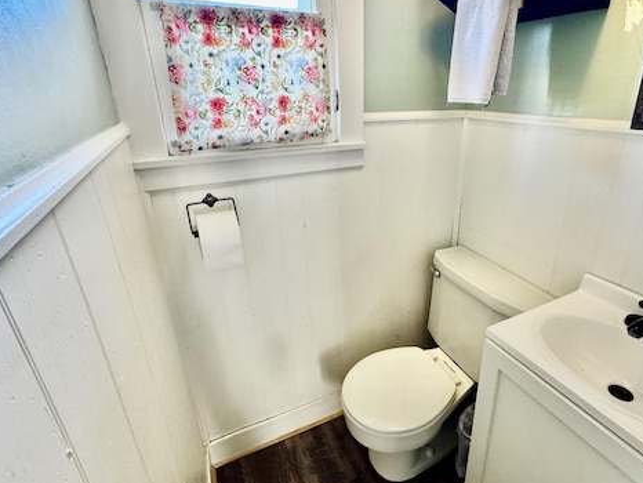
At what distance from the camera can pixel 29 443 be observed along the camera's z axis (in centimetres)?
34

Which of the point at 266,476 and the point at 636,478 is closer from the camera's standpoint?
the point at 636,478

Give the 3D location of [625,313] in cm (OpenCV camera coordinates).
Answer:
(91, 22, 98)

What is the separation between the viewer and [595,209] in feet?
3.38

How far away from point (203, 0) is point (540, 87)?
108cm

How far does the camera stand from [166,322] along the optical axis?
3.80 feet

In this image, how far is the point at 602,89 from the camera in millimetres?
946

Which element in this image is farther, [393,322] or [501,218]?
[393,322]

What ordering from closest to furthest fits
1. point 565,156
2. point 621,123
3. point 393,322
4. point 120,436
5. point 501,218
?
point 120,436
point 621,123
point 565,156
point 501,218
point 393,322

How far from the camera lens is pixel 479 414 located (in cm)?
108

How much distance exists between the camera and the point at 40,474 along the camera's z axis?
34cm

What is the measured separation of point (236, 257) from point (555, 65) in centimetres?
119

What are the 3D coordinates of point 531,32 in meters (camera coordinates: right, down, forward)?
(0.71, -0.70, 1.11)

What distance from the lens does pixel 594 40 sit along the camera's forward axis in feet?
3.09

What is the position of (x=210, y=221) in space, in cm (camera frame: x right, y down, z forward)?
(-33, -6, 116)

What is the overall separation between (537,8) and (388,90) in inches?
20.9

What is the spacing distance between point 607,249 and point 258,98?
46.2 inches

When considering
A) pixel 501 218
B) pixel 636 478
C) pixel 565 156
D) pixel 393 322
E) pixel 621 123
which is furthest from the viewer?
pixel 393 322

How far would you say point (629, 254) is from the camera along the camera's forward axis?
96 cm

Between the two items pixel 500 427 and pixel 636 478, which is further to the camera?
pixel 500 427

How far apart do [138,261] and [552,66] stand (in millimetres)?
1330

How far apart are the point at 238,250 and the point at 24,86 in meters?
0.76

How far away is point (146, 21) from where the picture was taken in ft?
3.27
